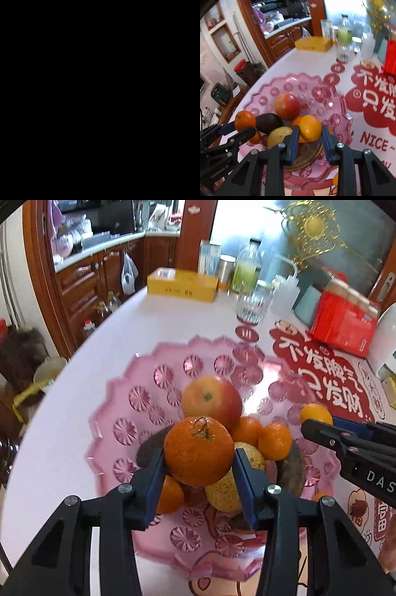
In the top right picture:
What width must the gripper clear to close on the smooth orange near (311, 128)? No need to be exact.

3 cm

Please report the distance between the lens and the smooth orange near (311, 128).
A. 49 cm B. 11 cm C. 23 cm D. 105 cm

B

Find the real distance, not the image one, between the pear near (278, 135) and the apple near (287, 106).
A. 3 cm B. 5 cm C. 2 cm D. 7 cm

D

